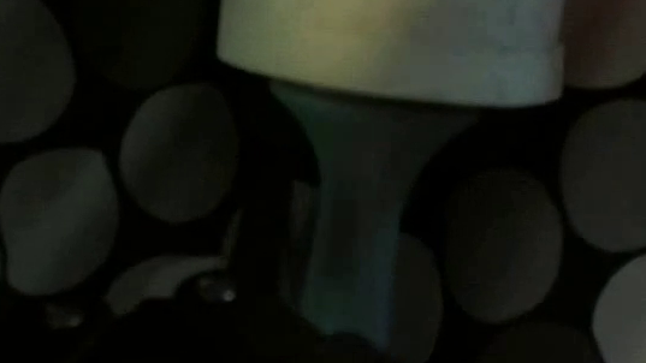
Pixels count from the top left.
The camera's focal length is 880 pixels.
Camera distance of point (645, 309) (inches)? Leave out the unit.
7.2
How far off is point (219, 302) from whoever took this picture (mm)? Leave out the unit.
116
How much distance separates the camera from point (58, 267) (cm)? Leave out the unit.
18.1
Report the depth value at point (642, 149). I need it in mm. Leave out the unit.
177
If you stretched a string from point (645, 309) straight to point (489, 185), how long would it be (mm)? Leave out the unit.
41
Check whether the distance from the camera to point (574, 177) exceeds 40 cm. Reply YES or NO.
NO
